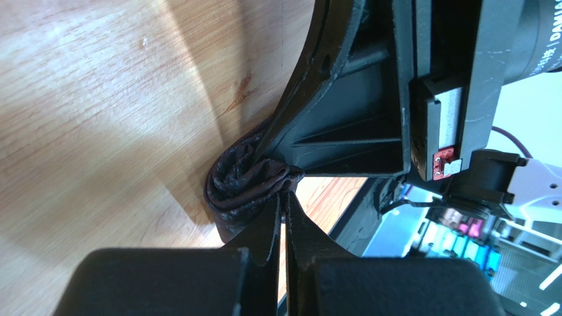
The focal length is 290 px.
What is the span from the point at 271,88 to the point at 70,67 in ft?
0.313

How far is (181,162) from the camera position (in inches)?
5.13

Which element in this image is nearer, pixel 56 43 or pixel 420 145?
pixel 56 43

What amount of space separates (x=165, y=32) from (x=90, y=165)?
56 millimetres

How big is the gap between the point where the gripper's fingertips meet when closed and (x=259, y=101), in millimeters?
54

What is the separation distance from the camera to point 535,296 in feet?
9.548

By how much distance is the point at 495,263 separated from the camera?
282.4 cm

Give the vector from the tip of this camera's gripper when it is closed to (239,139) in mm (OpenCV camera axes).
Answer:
(-23, -30, 4)

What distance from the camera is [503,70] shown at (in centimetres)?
8.3

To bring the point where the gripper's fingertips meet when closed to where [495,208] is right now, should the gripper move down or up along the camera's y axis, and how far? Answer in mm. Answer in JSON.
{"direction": "down", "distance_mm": 38}

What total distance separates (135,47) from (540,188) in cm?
39.6

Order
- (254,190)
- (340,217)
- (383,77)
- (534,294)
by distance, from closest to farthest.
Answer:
1. (383,77)
2. (254,190)
3. (340,217)
4. (534,294)

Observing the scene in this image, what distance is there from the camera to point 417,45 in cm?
8.6

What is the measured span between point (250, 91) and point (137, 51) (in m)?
0.060

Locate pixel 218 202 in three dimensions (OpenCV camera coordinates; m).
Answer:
(-0.031, 0.019, 0.133)

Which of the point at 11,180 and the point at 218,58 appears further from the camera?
the point at 218,58

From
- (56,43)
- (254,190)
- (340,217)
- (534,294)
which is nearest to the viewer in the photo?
(56,43)

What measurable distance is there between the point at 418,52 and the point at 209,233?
134 millimetres

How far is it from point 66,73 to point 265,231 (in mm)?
78

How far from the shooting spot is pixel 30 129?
8.4cm

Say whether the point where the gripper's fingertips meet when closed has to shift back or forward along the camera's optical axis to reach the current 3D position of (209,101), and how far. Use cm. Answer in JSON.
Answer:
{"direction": "back", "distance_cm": 1.8}

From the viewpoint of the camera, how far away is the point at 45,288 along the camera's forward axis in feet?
0.334

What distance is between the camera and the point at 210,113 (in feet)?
0.440

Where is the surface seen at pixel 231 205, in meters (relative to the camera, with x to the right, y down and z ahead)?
(-0.025, 0.020, 0.132)

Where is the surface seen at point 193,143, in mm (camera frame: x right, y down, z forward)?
(-42, -8, 132)

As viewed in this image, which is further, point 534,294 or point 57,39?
point 534,294

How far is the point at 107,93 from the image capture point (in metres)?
0.097
